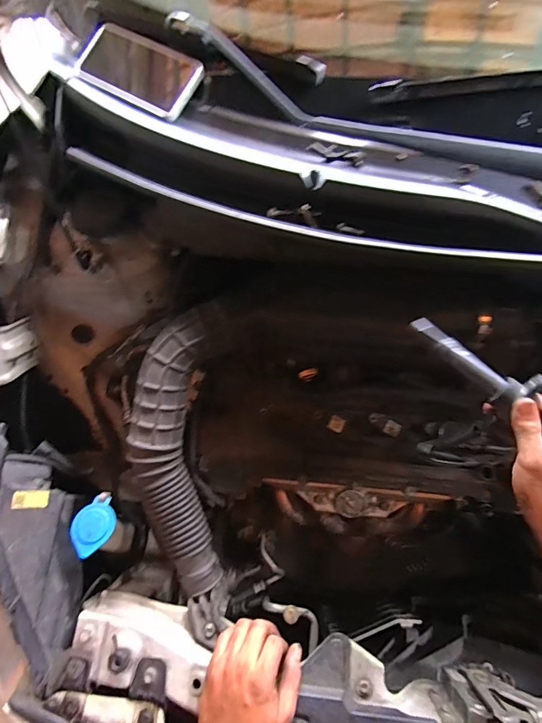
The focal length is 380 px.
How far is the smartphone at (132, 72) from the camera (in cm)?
50.1
